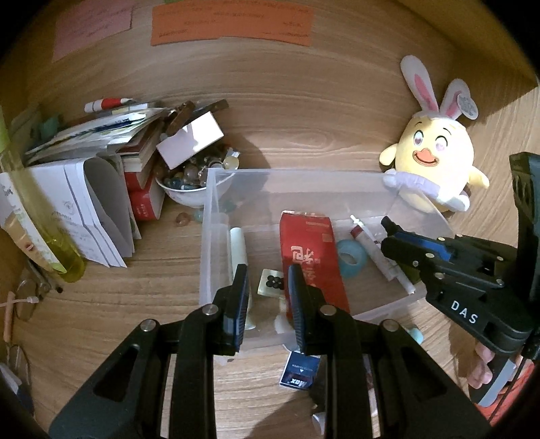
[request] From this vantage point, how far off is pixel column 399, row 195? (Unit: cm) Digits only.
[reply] 26.0
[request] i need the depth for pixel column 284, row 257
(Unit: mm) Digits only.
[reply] 189
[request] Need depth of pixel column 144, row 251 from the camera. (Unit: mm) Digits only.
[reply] 206
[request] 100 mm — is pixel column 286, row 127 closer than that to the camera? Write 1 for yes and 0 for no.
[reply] 0
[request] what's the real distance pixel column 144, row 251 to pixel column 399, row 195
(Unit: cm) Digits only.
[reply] 34.4
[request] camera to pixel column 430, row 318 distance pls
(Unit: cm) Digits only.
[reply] 16.8
